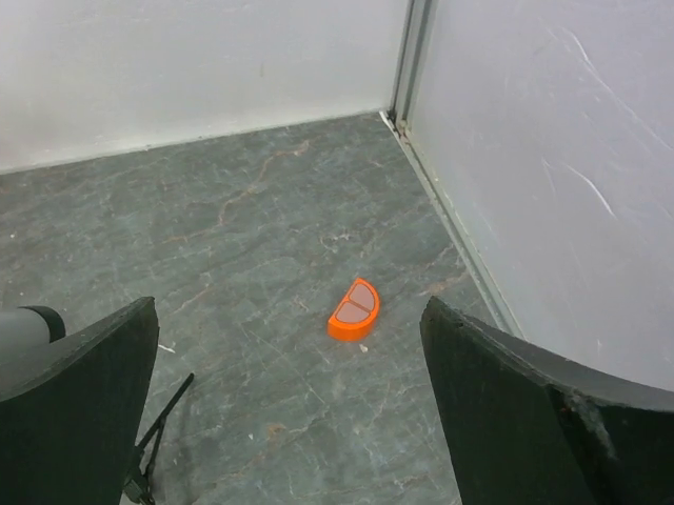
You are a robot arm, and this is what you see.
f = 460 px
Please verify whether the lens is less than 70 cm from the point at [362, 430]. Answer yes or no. yes
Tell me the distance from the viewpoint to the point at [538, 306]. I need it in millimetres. It's about 494 mm away.
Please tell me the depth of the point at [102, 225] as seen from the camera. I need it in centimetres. It's 56.1 cm away.
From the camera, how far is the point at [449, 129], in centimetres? The camera is 62.0 cm from the point at [449, 129].
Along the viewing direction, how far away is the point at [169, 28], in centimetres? Somewhere near 55.0 cm.
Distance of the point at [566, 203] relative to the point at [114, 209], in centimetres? I get 52.3 cm.
